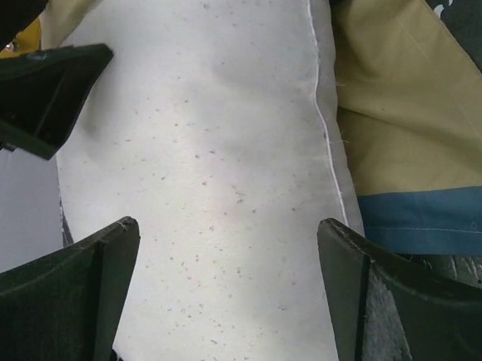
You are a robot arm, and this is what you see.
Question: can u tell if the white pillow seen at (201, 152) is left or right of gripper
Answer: Going by the photo, left.

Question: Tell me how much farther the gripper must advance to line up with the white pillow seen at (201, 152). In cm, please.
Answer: Approximately 7.2 cm.

